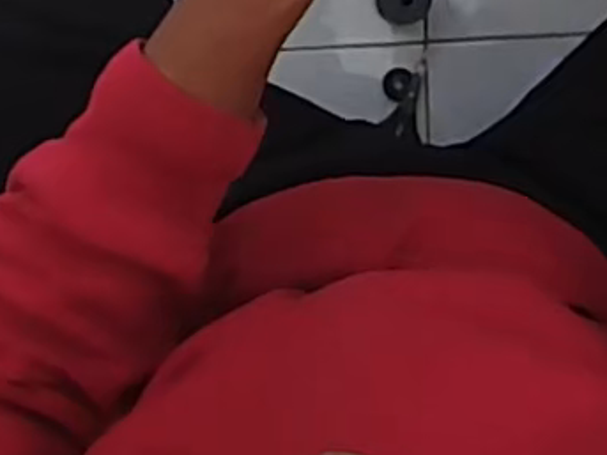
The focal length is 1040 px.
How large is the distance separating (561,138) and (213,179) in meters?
0.310

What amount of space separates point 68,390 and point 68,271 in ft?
0.165

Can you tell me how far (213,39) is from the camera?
415 mm

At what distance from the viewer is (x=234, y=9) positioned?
40.4 centimetres

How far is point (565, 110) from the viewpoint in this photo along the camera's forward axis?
0.681 meters

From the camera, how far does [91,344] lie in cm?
45.1

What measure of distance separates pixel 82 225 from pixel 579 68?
1.233 ft

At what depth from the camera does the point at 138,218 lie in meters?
0.438

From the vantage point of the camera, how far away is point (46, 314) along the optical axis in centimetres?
44.0

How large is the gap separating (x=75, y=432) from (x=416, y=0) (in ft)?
1.849

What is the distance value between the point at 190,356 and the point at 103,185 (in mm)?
83

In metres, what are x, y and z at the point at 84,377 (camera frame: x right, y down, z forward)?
(-0.094, 0.064, 0.448)

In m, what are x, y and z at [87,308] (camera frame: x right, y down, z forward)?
(-0.093, 0.035, 0.450)

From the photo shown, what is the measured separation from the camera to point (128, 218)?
1.431 feet

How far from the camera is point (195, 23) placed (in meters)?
0.418

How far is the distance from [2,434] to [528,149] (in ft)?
1.335

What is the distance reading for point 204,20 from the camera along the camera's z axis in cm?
41.5

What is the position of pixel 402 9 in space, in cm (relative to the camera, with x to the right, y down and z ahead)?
(8.7, -19.1, 90.7)
